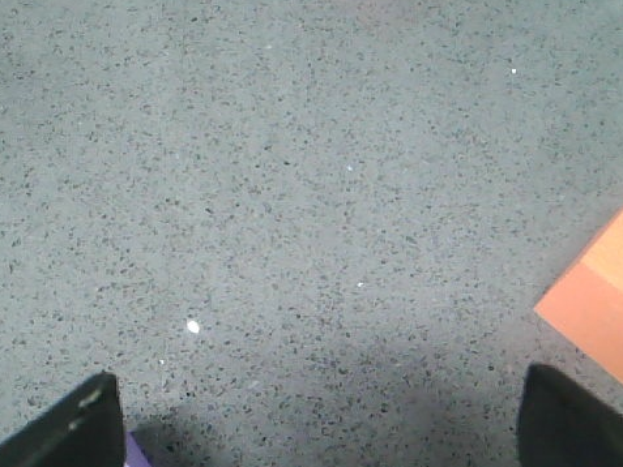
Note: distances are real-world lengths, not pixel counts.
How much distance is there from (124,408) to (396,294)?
138 millimetres

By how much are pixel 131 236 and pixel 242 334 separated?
7.7 cm

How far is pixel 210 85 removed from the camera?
0.371 metres

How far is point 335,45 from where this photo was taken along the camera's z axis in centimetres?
38.7

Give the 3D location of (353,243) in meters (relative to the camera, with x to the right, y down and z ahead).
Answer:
(0.022, 0.005, 0.331)

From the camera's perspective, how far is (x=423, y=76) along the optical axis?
1.246ft

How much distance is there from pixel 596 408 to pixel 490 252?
0.791 feet

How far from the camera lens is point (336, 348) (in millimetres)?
306

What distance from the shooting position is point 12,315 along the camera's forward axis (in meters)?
0.309

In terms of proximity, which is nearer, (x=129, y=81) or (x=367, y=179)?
(x=367, y=179)

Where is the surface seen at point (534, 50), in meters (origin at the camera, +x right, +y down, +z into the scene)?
(0.135, -0.111, 0.391)

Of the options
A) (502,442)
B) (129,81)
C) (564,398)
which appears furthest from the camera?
(129,81)

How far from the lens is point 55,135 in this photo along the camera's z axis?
1.159ft

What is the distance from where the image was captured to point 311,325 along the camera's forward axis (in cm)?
31.1

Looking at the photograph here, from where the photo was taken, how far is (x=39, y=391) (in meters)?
0.293

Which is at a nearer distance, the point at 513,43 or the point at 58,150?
the point at 58,150

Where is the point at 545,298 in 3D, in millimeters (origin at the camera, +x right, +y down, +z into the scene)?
(110, 30, 302)

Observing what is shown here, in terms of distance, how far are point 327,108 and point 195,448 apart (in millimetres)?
195

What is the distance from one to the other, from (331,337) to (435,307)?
5.4cm

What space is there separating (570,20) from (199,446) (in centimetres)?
33.2

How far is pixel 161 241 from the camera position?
32.7 centimetres

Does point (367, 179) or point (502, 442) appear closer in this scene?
point (502, 442)

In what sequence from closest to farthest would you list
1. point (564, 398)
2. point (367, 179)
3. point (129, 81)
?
point (564, 398) → point (367, 179) → point (129, 81)
